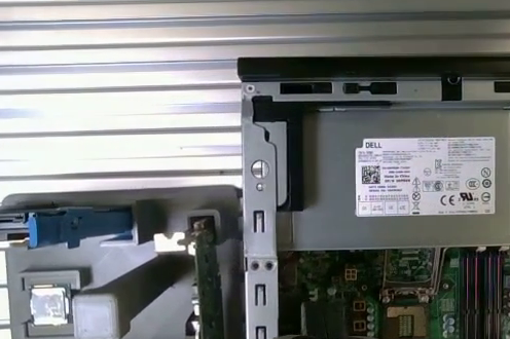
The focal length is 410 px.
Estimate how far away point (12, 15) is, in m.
0.369
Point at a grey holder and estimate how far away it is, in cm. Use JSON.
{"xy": [117, 251], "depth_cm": 37.0}
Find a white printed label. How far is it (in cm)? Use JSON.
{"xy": [425, 175], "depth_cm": 22.4}
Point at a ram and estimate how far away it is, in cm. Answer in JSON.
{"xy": [207, 284], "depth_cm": 31.5}
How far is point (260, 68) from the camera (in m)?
0.208
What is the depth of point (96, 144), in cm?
37.5
